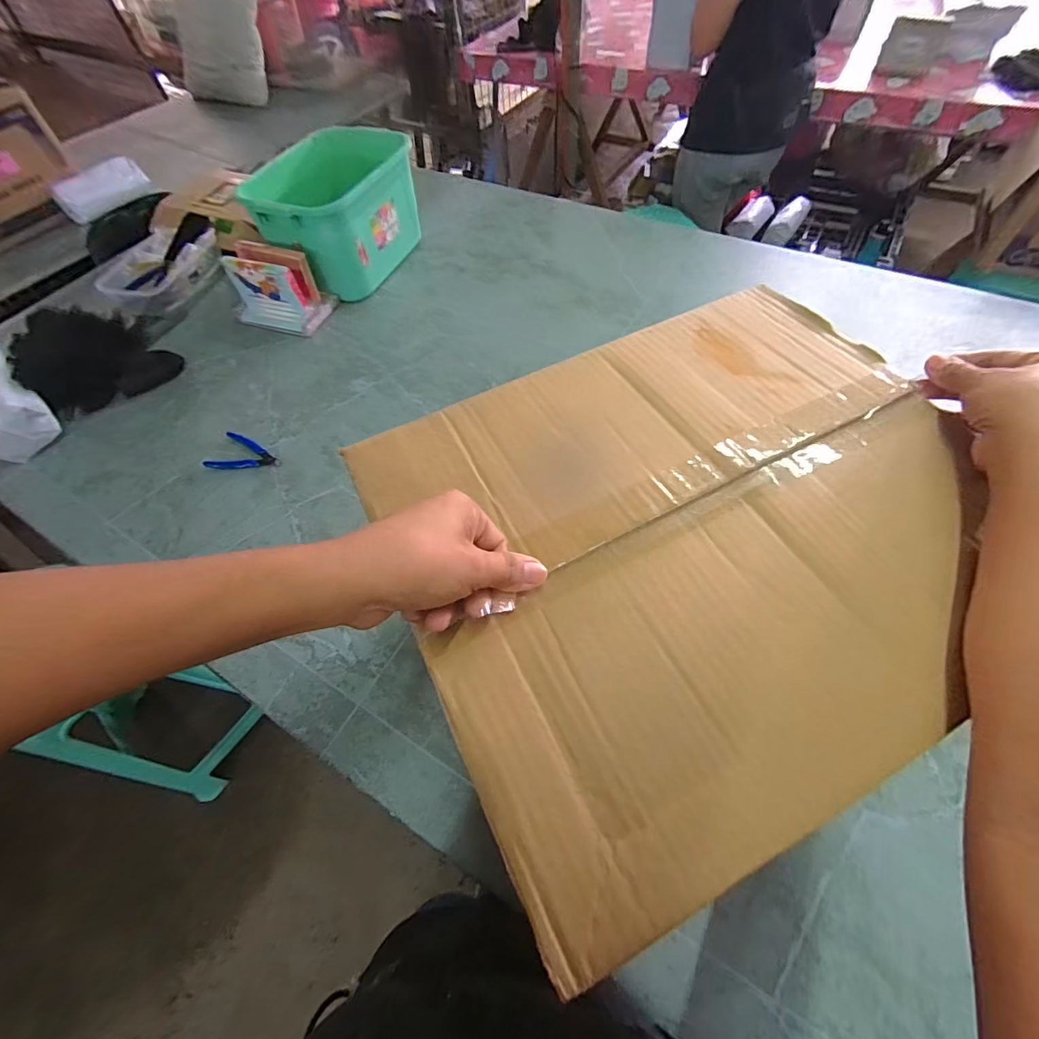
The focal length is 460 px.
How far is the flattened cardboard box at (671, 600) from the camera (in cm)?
30.7
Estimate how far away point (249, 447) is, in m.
0.755
